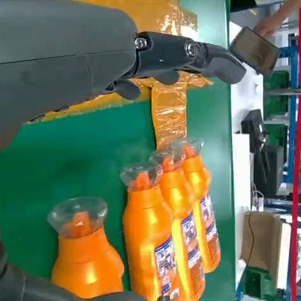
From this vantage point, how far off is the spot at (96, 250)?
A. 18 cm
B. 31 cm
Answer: B.
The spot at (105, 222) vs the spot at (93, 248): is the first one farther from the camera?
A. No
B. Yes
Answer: B.
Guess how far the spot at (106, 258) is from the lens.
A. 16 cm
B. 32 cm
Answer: B.
